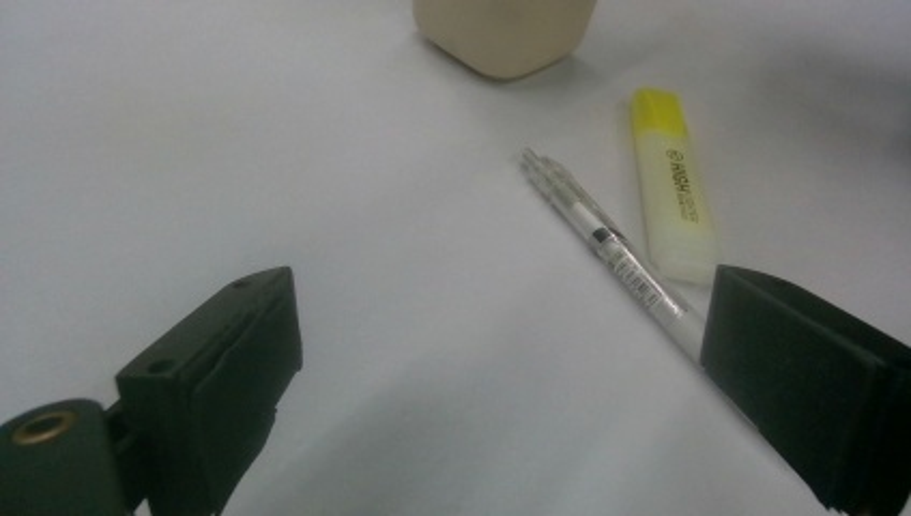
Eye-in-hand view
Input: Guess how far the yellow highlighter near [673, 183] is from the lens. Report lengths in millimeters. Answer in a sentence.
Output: The yellow highlighter near [673, 183] is at a depth of 192 mm.
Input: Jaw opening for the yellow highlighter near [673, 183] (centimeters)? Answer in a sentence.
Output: The true width of the yellow highlighter near [673, 183] is 2.4 cm.
